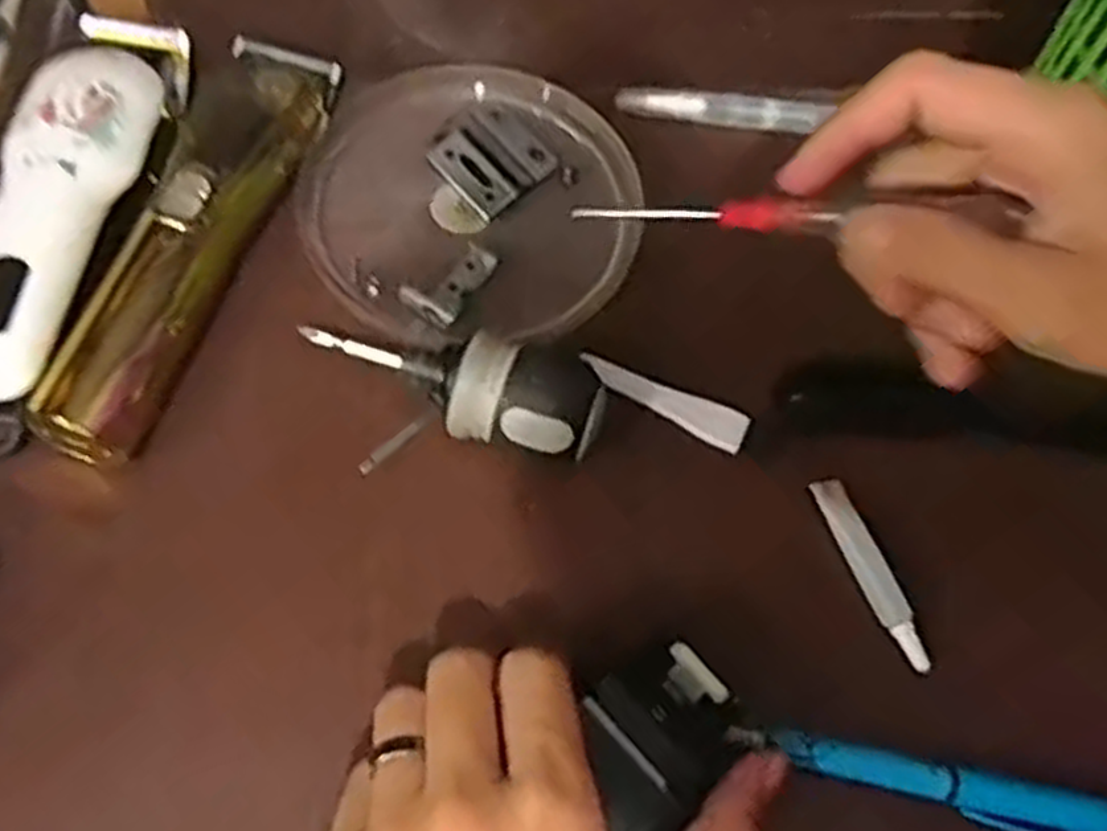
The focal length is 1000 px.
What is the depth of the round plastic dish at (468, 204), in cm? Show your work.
Endpoints: (295, 199), (643, 199)
Actual size: about 13.9 cm
Size in the image = 643 - 295 = 348 px
Depth = focal length * actual size / size in the image = 1000 * 13.9 / 348 = 39.9 cm
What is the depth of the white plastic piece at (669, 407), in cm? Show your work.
Endpoints: (581, 358), (748, 433)
Actual size: about 6.7 cm
Size in the image = sqrt((748 - 581)^2 + (433 - 358)^2) = 183 px
Depth = focal length * actual size / size in the image = 1000 * 6.7 / 183 = 36.6 cm
